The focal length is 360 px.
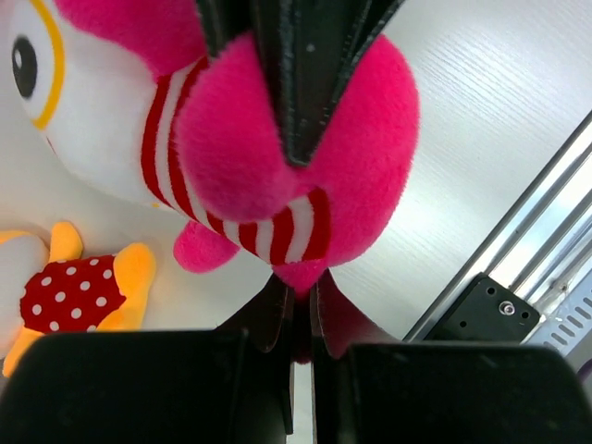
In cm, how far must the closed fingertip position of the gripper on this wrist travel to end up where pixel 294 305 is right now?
4.3

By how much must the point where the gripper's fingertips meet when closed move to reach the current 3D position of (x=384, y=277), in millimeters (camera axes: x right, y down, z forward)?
(78, 32, 194)

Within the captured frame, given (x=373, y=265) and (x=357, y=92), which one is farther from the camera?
(x=373, y=265)

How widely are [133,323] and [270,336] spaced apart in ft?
0.898

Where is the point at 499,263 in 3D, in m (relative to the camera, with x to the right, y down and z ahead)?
(0.186, 0.038, 0.336)

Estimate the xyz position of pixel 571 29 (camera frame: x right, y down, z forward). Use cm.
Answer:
(22.8, -16.3, 30.2)

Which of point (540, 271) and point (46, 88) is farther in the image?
point (540, 271)

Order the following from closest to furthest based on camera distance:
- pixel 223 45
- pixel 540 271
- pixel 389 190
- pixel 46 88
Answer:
pixel 223 45, pixel 389 190, pixel 46 88, pixel 540 271

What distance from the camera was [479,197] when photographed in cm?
32.7

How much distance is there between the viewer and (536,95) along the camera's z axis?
311mm

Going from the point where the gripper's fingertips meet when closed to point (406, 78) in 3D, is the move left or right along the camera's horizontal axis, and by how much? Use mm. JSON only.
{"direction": "right", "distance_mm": 25}

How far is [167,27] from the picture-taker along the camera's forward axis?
0.100 m

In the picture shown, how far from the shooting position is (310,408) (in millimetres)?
368

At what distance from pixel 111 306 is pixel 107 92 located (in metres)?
0.239

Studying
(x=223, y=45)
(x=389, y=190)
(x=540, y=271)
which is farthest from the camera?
(x=540, y=271)

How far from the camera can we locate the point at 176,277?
35.2 centimetres

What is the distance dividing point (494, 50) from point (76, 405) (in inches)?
14.60

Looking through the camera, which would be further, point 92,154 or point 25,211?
point 25,211

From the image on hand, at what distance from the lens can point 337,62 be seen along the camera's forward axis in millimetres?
71

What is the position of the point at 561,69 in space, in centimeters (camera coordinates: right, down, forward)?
(22.4, -13.1, 30.7)

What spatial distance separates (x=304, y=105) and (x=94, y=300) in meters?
0.299

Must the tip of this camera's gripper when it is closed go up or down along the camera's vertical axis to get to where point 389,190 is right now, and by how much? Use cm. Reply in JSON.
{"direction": "up", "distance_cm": 2.8}

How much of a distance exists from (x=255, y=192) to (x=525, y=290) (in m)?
0.350

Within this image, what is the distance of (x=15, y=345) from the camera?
291 mm

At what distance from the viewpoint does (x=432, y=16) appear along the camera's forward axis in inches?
11.99

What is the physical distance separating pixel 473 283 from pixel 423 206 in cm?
8.8

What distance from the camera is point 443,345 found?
0.110ft
